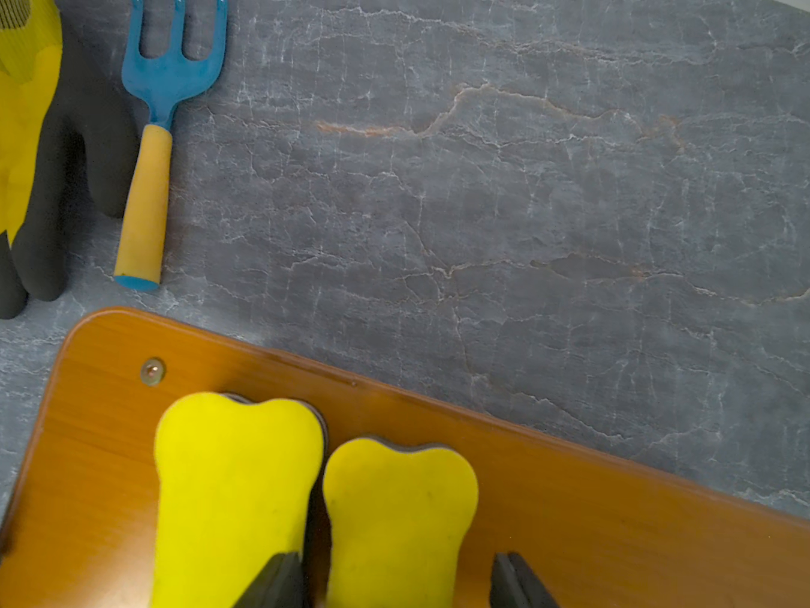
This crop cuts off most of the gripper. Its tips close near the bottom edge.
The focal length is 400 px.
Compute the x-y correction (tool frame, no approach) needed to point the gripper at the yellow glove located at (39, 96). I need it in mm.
225 mm left / 108 mm up.
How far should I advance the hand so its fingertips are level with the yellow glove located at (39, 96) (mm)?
230 mm.
